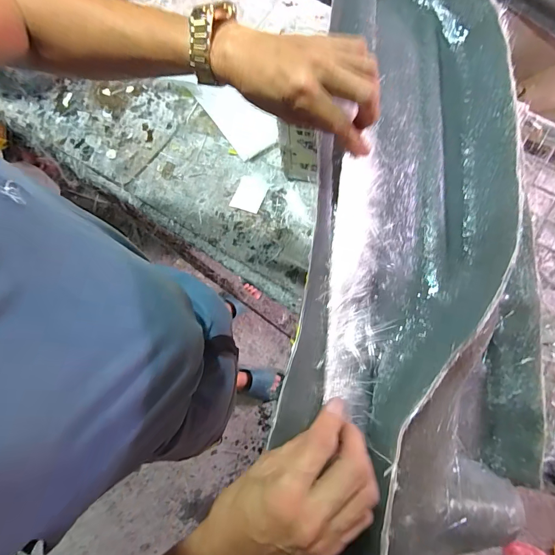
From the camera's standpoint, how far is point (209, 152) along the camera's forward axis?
752mm

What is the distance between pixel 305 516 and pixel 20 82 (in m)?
0.913

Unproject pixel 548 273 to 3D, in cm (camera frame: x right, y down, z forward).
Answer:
(49.7, -0.7, 63.0)

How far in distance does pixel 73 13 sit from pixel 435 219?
0.397m

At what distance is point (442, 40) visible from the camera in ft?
1.508

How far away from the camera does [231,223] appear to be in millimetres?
710

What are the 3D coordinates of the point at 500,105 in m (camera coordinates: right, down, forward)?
(0.261, -0.202, 0.401)

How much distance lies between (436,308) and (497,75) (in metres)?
0.295

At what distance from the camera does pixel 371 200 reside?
1.091ft

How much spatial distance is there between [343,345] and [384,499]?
0.132 m

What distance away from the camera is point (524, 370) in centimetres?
46.3

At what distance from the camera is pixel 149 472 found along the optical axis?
4.184ft

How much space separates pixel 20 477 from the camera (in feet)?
0.694

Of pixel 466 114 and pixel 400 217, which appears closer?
pixel 400 217

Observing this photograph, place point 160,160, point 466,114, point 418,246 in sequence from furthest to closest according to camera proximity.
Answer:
point 160,160
point 466,114
point 418,246

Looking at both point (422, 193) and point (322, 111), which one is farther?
point (422, 193)

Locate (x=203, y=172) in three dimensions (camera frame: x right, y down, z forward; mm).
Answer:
(-150, -217, 745)

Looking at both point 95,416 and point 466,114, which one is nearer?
point 95,416

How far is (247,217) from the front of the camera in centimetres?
71.4

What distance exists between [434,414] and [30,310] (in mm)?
345

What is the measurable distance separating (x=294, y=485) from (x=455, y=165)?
0.397 m

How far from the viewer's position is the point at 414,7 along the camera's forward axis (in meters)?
0.464

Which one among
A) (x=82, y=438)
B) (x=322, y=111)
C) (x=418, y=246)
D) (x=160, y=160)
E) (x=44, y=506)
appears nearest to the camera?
(x=44, y=506)
